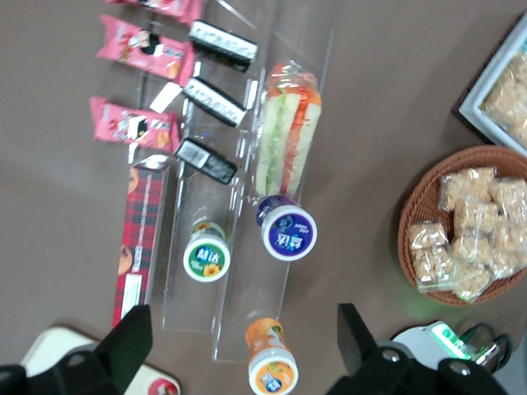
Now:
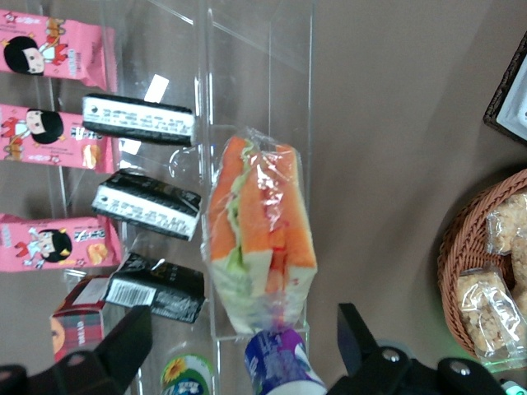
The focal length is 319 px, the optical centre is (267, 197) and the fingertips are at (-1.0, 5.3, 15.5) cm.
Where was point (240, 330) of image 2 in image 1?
[259, 190]
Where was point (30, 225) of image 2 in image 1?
[123, 109]
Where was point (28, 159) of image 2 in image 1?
[132, 63]
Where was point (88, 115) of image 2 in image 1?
[193, 33]
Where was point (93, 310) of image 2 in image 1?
[159, 170]
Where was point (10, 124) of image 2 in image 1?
[128, 36]
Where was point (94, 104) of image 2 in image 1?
[198, 26]
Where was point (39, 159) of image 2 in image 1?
[139, 64]
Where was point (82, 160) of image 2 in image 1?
[167, 71]
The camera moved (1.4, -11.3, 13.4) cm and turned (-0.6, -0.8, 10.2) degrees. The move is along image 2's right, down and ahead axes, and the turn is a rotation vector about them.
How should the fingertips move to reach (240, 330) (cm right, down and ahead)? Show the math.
In image 1: (259, 190)
Lens distortion: small
Corrected for the turn = (259, 190) rotated by (0.6, 0.8, -10.2) degrees = (262, 188)
Parallax in y = 188 - 330 = -142 px
Pixels from centre = 188 - 197 = -9 px
Depth = (focal length × move down - pixels from centre × move ahead) / parallax = (319 × (-11.3) - (-9) × 13.4) / (-142) = (-3604.7 - (-120.6)) / (-142) = -3484.1 / (-142) = 24.5 cm
Right of the camera = (x - centre x) × depth / focal length = (240 - 267) × 24.5 / 319 = -2.1 cm
Down from the camera = (y - centre y) × depth / focal length = (330 - 197) × 24.5 / 319 = 10.2 cm
Offset = (right, down, depth) - fingertips = (-2.1, 10.2, 24.5) - (-1.0, 5.3, 15.5) = (-1.1, 4.9, 9.0) cm
Is that point where the fingertips would close? no
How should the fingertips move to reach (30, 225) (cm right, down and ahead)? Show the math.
In image 1: (123, 109)
Lens distortion: small
Corrected for the turn = (123, 109) rotated by (0.6, 0.8, -10.2) degrees = (114, 132)
Parallax in y = 132 - 225 = -93 px
Pixels from centre = 132 - 197 = -65 px
Depth = (focal length × move down - pixels from centre × move ahead) / parallax = (319 × (-11.3) - (-65) × 13.4) / (-93) = (-3604.7 - (-871)) / (-93) = -2733.7 / (-93) = 29.4 cm
Right of the camera ≈ -22.2 cm
Down from the camera ≈ 2.6 cm
Offset = (right, down, depth) - fingertips = (-22.2, 2.6, 29.4) - (-1.0, 5.3, 15.5) = (-21.2, -2.7, 13.9) cm
Is that point where the fingertips would close? no
